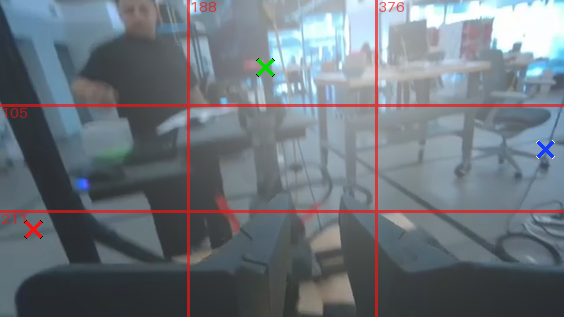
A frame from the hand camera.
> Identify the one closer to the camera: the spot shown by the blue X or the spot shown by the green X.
the spot shown by the green X
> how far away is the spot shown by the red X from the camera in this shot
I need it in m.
approximately 2.45 m
